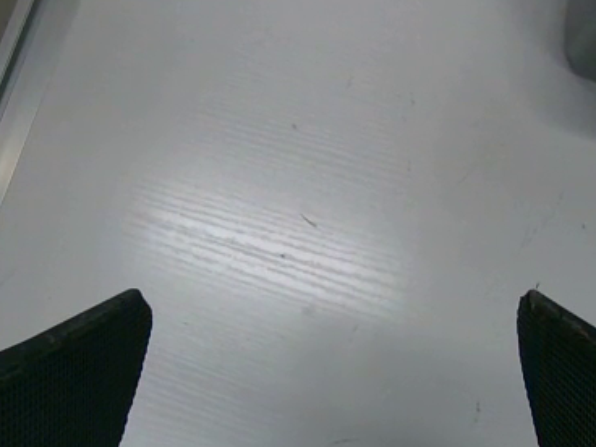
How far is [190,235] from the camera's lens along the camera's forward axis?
37.6 centimetres

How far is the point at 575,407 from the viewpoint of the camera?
103 mm

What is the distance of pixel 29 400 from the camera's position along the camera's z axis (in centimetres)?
9.8

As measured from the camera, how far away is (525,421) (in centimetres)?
35.3

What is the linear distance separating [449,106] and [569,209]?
95mm

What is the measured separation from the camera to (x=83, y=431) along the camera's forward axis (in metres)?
0.116

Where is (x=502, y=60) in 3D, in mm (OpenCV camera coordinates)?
(126, -100, 383)

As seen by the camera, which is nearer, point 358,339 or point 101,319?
point 101,319

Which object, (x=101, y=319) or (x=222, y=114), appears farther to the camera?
(x=222, y=114)

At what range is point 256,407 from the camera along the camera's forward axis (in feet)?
1.185

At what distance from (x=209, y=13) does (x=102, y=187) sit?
123 millimetres

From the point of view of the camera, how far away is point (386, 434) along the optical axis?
0.356 meters

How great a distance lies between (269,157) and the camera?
38.1cm

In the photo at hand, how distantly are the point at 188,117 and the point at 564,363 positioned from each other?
0.312 m

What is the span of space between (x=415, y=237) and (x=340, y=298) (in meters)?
0.057

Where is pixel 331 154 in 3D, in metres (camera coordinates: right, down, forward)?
(0.020, -0.041, 0.379)

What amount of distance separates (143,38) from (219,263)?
145mm

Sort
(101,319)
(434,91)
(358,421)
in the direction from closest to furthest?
(101,319) < (358,421) < (434,91)

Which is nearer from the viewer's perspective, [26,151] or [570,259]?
[570,259]

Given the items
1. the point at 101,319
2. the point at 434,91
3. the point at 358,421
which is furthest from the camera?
the point at 434,91

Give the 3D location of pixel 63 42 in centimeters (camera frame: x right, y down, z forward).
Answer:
(-14.1, -10.9, 39.7)

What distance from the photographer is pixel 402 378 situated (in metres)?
0.360

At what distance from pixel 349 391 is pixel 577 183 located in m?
0.183
